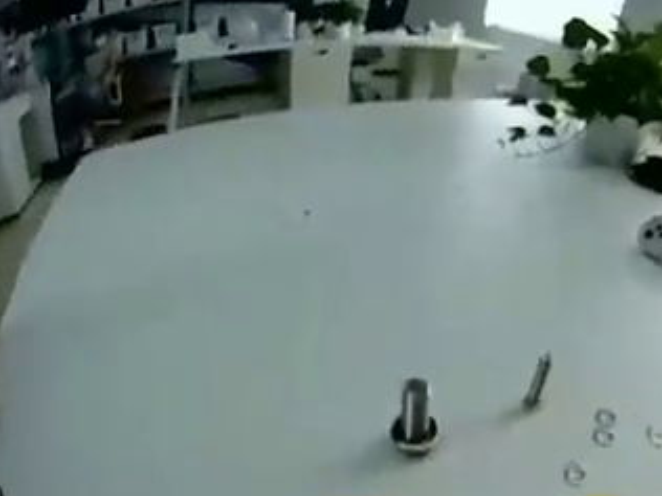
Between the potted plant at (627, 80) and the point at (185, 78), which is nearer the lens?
The potted plant at (627, 80).
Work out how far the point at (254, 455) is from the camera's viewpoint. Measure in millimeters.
~325 mm.
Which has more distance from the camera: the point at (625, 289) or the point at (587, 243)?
The point at (587, 243).
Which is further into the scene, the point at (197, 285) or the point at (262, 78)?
The point at (262, 78).
